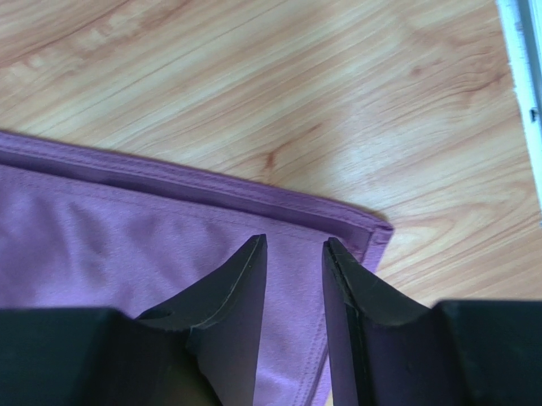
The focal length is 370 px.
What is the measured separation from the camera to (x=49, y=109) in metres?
0.147

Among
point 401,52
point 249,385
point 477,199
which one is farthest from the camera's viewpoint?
point 477,199

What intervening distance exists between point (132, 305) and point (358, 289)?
0.444ft

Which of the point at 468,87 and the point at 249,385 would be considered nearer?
the point at 249,385

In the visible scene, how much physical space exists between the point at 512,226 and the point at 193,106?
0.153m

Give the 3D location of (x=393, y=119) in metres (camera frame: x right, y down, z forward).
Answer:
(0.050, -0.034, 0.145)

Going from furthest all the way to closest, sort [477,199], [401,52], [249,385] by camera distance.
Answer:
[477,199] > [401,52] > [249,385]

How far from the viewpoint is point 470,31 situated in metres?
0.131

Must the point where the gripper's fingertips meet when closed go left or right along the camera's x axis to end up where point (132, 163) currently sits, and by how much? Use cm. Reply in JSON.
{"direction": "left", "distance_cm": 6.6}

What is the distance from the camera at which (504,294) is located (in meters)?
0.179

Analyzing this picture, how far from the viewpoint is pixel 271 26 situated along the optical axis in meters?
0.133

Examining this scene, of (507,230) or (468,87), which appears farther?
(507,230)

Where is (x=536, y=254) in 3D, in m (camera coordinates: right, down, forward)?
(0.130, 0.025, 0.169)

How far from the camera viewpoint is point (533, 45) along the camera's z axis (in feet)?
0.503

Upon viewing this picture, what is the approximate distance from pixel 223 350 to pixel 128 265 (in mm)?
124

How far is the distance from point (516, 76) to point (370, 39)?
0.061 metres

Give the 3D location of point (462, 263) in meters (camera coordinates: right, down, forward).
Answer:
(0.094, 0.029, 0.171)

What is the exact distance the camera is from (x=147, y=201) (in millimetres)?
159

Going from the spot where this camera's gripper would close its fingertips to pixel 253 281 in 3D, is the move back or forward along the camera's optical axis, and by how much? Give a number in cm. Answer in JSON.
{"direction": "back", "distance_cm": 4.1}

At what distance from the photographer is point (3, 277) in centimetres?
18.3

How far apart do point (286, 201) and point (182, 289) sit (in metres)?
0.068

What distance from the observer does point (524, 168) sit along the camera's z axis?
0.151 metres

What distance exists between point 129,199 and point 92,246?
3.4cm

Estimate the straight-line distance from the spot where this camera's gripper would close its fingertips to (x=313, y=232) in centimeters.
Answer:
1.9

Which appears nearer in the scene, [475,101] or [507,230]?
[475,101]

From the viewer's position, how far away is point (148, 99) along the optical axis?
0.145m

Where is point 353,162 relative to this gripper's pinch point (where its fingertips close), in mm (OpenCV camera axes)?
(26, -34, 3)
